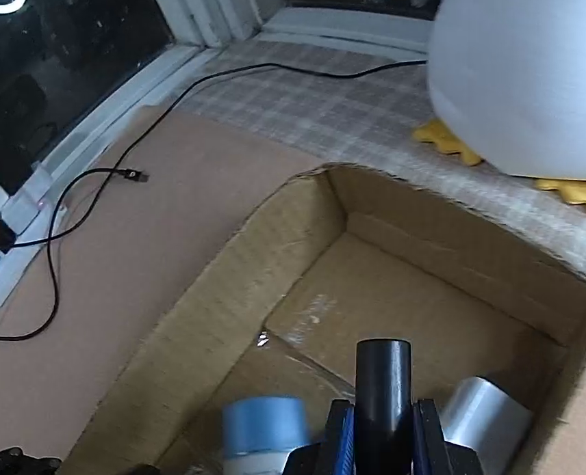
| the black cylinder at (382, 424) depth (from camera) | 10.3 centimeters. |
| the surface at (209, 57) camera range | 52.8 centimeters. |
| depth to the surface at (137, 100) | 50.0 centimeters. |
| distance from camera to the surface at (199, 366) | 22.2 centimeters. |
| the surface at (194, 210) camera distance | 34.0 centimeters. |
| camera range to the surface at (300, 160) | 33.1 centimeters. |
